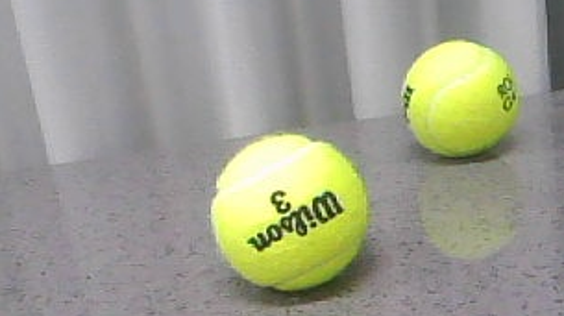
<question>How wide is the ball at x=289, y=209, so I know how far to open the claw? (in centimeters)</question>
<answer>Approximately 6.4 cm.</answer>
